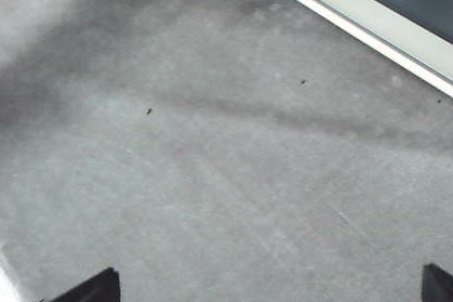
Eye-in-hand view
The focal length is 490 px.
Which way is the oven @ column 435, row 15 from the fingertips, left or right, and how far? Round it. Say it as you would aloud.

right by five inches

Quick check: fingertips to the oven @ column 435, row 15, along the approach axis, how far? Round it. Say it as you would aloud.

ten inches

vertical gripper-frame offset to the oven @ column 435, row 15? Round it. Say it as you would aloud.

up by two inches

